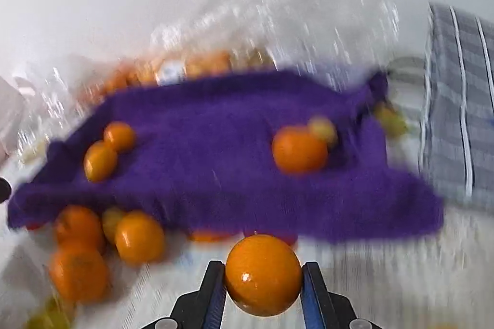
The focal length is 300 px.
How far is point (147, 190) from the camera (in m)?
0.19
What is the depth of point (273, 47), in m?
0.36
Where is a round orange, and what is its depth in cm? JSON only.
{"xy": [262, 274], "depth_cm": 10.4}
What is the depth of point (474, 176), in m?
0.17
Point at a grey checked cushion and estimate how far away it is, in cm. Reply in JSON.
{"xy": [470, 100], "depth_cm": 23.4}
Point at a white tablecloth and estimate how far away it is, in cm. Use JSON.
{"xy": [378, 301], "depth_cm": 14.7}
